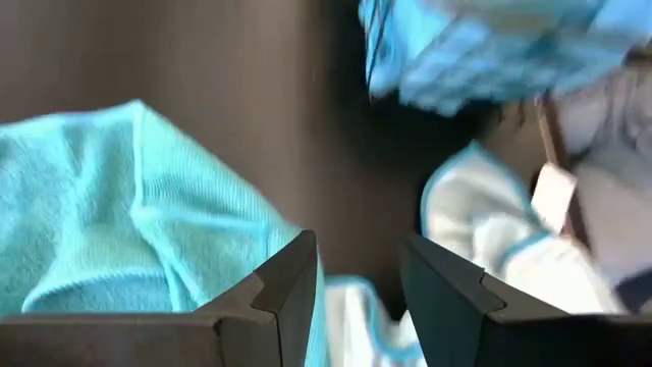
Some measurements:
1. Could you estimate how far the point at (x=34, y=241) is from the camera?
18.0 centimetres
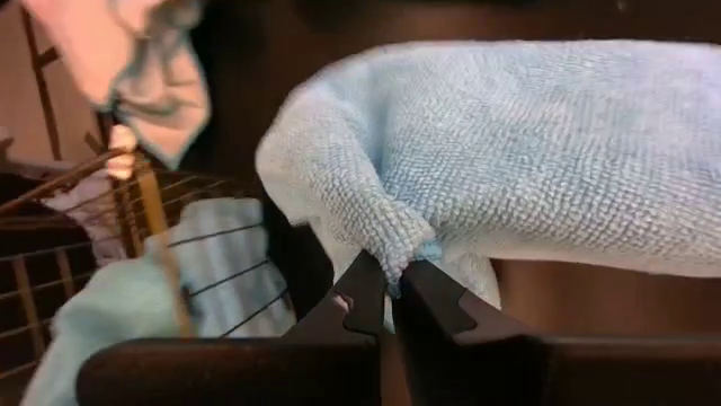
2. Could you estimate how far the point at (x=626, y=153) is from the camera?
11.9 centimetres
